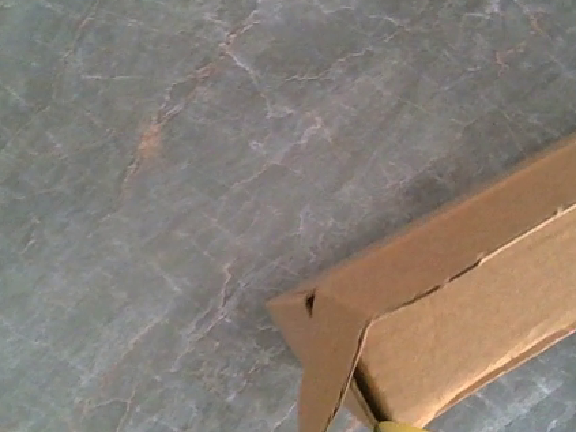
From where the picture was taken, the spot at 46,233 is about 25.5 cm away.
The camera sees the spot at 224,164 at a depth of 27.0 cm.
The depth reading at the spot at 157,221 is 26.2 cm.
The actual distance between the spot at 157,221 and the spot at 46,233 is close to 5.1 cm.
